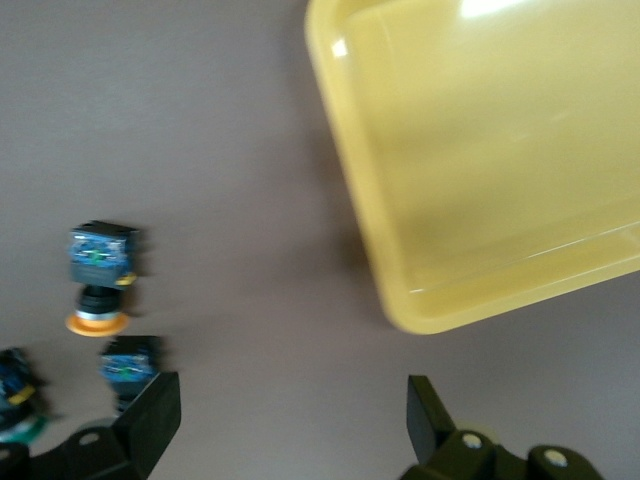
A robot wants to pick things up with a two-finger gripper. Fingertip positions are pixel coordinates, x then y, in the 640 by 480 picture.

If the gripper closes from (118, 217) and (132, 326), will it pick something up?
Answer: Yes

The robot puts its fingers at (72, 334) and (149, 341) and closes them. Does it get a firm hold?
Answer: No

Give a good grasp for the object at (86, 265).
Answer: [[58, 268], [157, 297]]

